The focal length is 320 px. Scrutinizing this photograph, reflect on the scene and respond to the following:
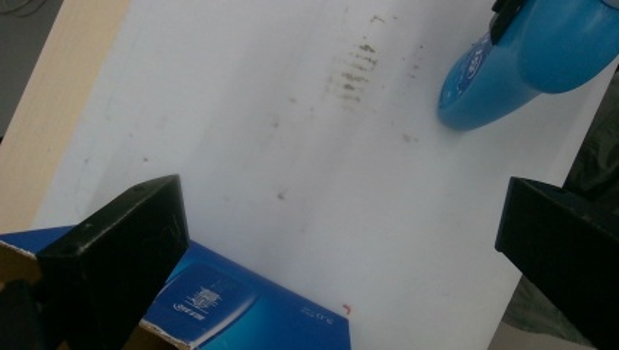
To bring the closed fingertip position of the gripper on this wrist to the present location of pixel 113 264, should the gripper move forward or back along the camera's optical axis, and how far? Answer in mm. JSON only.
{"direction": "back", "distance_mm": 48}

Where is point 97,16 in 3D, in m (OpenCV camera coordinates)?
(-0.251, -0.188, 0.373)

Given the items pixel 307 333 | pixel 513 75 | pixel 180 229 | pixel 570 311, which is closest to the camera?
pixel 570 311

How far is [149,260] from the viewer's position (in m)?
0.08

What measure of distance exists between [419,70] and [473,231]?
17.4cm

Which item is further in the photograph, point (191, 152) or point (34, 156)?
point (34, 156)

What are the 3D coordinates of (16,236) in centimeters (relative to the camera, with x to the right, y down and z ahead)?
(-18.7, 4.0, 20.1)

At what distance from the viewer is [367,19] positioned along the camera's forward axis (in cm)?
33.3

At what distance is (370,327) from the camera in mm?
323

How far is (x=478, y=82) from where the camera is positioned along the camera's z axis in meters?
0.24

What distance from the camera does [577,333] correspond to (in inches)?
15.61

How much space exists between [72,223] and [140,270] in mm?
358

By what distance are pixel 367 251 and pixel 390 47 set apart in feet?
0.70

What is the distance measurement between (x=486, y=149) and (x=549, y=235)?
0.28 meters

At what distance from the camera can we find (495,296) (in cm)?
31.6

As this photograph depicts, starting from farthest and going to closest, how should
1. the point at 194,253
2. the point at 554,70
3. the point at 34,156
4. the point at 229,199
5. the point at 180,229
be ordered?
1. the point at 34,156
2. the point at 229,199
3. the point at 194,253
4. the point at 554,70
5. the point at 180,229

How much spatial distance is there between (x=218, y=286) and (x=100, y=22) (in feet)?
1.12

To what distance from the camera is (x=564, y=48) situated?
0.550 ft

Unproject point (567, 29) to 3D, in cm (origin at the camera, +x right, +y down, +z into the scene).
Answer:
(13.6, -7.6, 16.4)

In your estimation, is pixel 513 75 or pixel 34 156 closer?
pixel 513 75

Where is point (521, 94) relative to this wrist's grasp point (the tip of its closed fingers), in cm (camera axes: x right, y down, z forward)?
(13.3, -6.1, 9.8)

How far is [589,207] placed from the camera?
0.227 feet

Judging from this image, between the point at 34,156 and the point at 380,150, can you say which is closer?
the point at 380,150

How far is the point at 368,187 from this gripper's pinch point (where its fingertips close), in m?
0.22

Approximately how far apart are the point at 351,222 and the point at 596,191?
388 millimetres

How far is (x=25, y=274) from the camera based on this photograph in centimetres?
22.8

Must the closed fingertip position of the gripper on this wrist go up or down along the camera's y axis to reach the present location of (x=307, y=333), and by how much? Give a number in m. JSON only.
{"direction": "down", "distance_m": 0.124}
